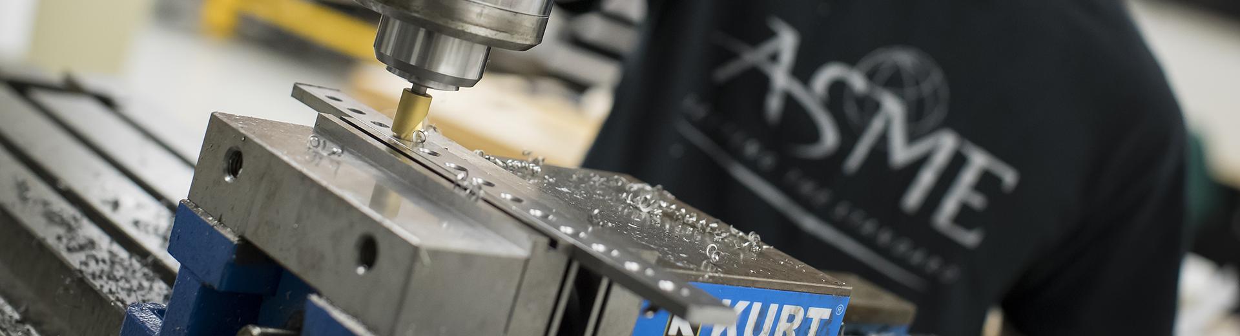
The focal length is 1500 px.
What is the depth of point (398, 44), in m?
0.72
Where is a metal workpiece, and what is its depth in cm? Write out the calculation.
Pixel: (529, 211)
Edge pixels: (299, 84), (734, 319)
Size in the image = √((734 − 299)² + (319 − 84)²) = 494 px
Actual size ≈ 23.0 cm
Distance = focal length × actual size / size in the image = 1500 × 23.0 / 494 = 69.8 cm
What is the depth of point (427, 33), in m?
0.72
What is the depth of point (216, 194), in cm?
70.6
